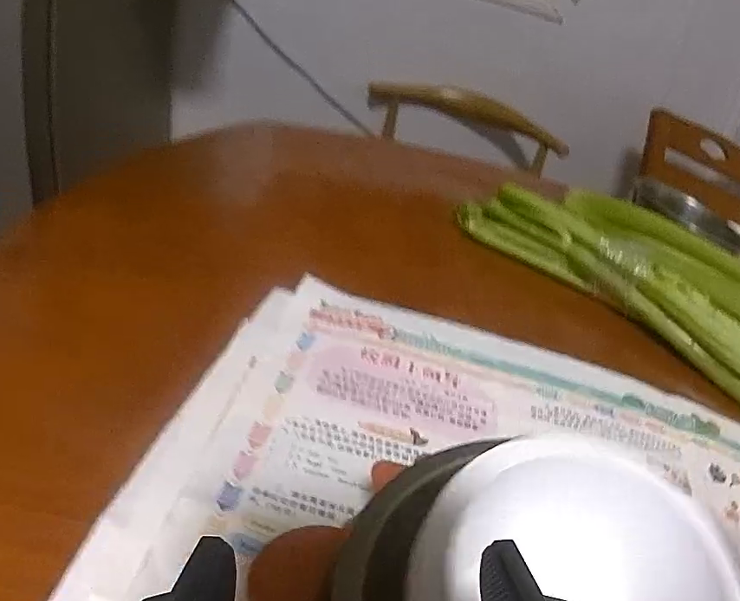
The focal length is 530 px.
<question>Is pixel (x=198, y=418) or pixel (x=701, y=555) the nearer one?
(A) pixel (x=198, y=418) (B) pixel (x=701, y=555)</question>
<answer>(B) pixel (x=701, y=555)</answer>
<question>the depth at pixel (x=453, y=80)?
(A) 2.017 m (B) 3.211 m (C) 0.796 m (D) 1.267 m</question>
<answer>(D) 1.267 m</answer>
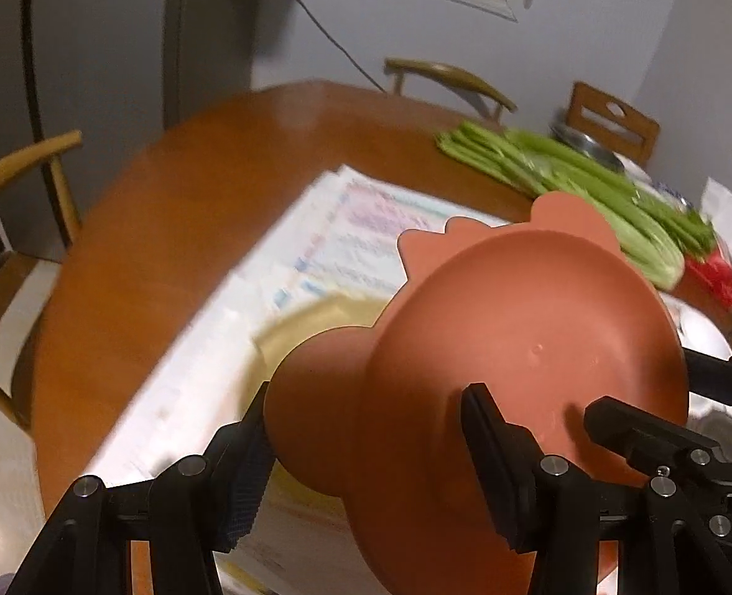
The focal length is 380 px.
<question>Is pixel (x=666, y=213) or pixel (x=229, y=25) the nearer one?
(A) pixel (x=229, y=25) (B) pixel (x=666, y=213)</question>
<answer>(B) pixel (x=666, y=213)</answer>
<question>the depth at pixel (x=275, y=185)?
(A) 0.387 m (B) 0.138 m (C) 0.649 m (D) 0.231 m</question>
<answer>(A) 0.387 m</answer>
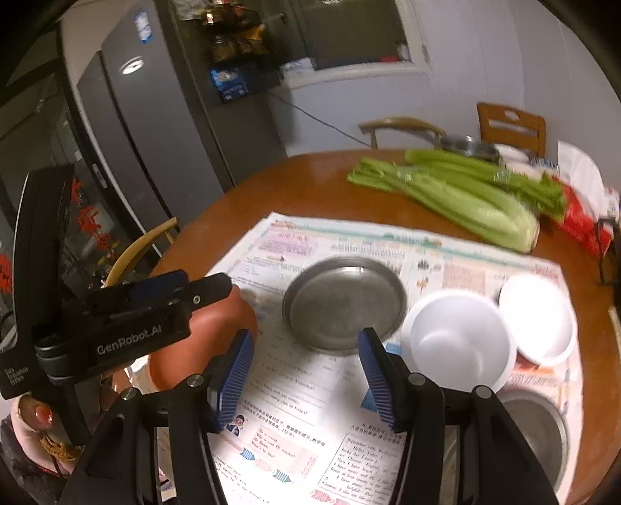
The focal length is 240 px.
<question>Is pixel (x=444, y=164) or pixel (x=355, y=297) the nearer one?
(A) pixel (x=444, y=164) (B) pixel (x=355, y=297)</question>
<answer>(B) pixel (x=355, y=297)</answer>
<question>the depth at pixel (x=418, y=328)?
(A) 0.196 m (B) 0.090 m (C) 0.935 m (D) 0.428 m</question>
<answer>(A) 0.196 m</answer>
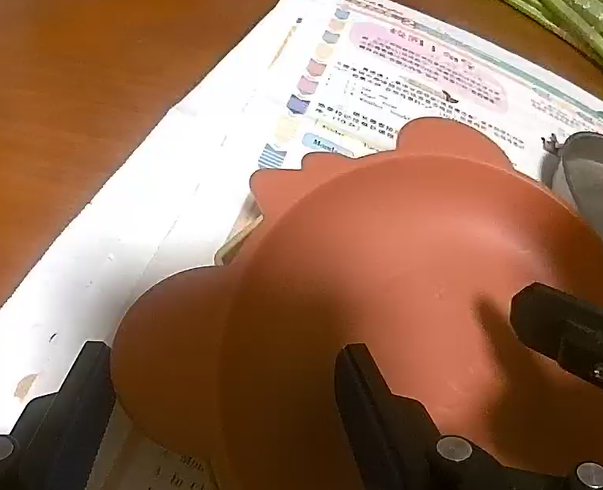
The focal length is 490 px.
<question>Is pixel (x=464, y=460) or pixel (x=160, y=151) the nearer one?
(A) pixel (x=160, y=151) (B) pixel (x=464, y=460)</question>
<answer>(B) pixel (x=464, y=460)</answer>
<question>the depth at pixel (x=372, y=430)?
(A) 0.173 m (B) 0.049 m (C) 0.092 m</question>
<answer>(C) 0.092 m</answer>
